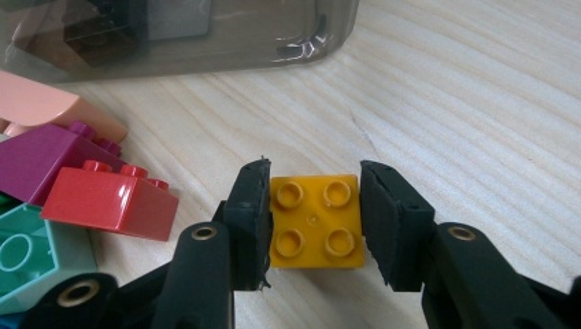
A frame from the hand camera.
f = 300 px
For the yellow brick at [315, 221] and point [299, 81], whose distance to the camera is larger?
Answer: Point [299, 81].
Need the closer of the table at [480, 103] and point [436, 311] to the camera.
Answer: Point [436, 311].
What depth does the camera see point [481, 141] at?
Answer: 12.5 centimeters.
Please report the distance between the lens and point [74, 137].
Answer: 11.1 centimeters.
